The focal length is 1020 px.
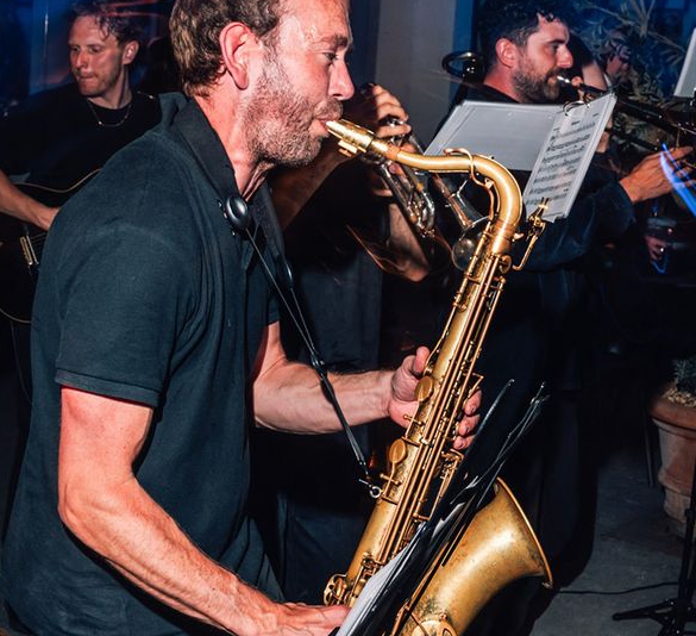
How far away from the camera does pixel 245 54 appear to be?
225cm

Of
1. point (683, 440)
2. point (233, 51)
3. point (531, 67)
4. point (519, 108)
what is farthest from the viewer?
point (683, 440)

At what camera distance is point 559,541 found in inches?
179

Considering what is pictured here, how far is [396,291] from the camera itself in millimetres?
7144

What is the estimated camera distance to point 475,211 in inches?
144

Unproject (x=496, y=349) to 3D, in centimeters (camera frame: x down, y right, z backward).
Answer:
(13, 61, -418)

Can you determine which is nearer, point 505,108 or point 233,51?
point 233,51

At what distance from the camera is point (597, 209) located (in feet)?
13.7

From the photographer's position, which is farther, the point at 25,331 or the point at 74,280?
the point at 25,331

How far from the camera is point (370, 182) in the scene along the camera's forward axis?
4.01m

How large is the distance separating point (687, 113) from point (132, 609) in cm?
357

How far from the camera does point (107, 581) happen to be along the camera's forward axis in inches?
83.1

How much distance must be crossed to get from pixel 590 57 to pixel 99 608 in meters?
4.79

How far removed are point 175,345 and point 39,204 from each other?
3.17 meters

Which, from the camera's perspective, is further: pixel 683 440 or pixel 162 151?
pixel 683 440

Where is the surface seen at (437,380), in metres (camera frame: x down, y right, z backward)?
(0.17, 0.24, -2.74)

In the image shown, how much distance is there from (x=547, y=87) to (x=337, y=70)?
2.61m

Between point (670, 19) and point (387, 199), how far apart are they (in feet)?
19.8

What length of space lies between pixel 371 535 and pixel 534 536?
0.65 meters

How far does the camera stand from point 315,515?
3.97m

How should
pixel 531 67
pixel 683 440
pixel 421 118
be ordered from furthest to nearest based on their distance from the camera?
pixel 421 118
pixel 683 440
pixel 531 67

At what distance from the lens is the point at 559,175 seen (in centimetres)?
351

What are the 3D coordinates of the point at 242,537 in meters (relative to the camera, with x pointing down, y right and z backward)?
(0.51, -0.25, -2.37)
